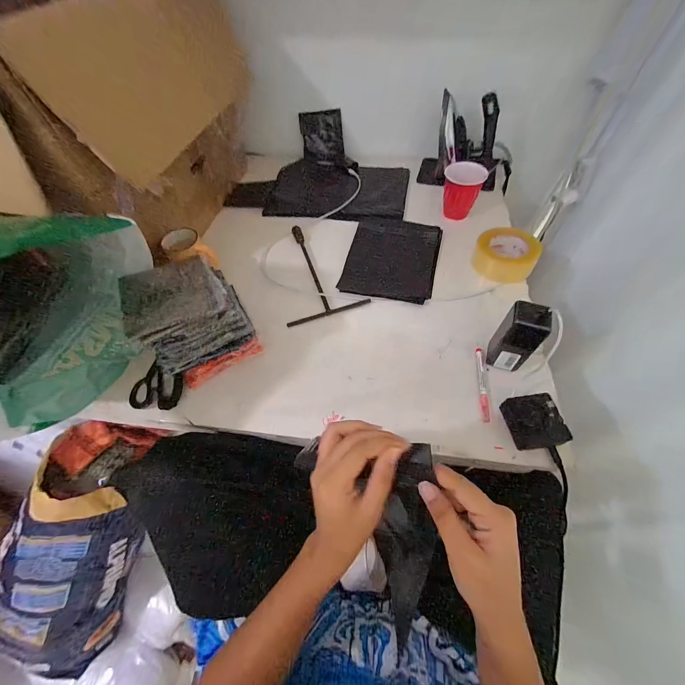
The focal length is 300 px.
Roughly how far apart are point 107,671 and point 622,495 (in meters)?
1.419

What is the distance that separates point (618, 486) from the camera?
22.69 inches

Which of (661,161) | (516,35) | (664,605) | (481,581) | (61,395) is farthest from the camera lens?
(516,35)

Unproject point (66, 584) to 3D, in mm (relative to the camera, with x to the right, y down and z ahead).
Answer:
(-669, 587, 735)

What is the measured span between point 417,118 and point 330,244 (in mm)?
694

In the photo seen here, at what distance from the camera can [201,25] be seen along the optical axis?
29.52 inches

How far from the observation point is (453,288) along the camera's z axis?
65.7 centimetres

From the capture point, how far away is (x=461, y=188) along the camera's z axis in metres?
0.720

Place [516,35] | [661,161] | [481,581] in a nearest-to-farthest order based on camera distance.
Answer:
[481,581], [661,161], [516,35]

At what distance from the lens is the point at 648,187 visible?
611 millimetres

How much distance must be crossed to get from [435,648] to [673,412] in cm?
55.3

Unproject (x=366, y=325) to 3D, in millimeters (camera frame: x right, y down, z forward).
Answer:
(47, -32, 592)

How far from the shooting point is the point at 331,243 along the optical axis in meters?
0.745

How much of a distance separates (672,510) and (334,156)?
112.1cm

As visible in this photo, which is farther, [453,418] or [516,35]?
[516,35]

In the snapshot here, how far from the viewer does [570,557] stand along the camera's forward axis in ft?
2.028

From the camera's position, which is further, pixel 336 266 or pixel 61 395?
pixel 336 266

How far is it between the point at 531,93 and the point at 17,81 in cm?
114.5

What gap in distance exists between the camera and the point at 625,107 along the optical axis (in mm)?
651

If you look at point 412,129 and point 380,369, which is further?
point 412,129

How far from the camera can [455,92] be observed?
986 mm

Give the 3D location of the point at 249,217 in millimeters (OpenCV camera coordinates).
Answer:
(-249, -333, 806)

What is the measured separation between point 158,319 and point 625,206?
0.941 metres
